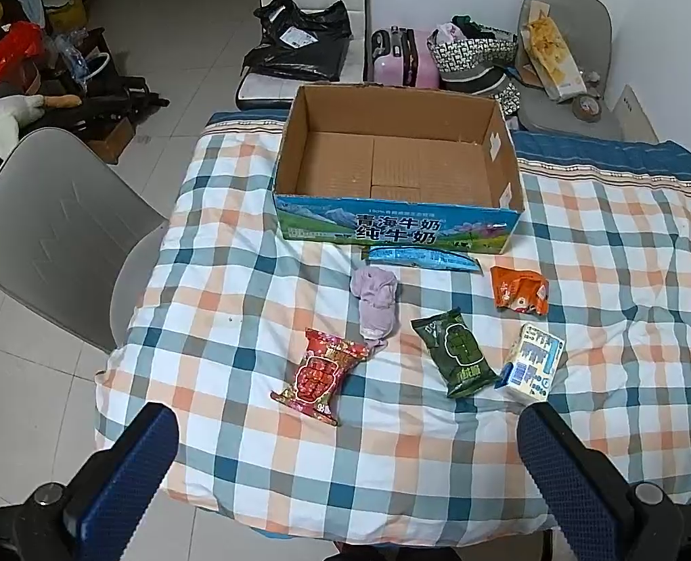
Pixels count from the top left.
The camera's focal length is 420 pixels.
The suitcase seen at (405,58) and the blue packet seen at (424,257): which is further from the camera? suitcase
If you measured straight from the orange pack seen at (520,289) to the suitcase seen at (405,58) with a ruler, what would you get in millimetres? Just the number. 1035
how much behind the white-blue carton seen at (533,360) is the grey chair seen at (51,224)
In millimetres, please. Just the number. 231
Say which is nearer to the lens: pixel (629,105) or the green pack seen at (454,353). green pack seen at (454,353)
Looking at this photo, what's the depth of the red snack bag seen at (319,377) in millimetres? Just the number. 475
how far away is the orange pack seen at (520,289) from the camera in this shot
In millimetres, please. Just the number. 536
Need depth of pixel (324,430) from the camera. In millimetres, please. Just the number. 463
Estimate the distance from the camera to the lilac cloth seen at (376,301). In millimetres, please. Just the number. 514
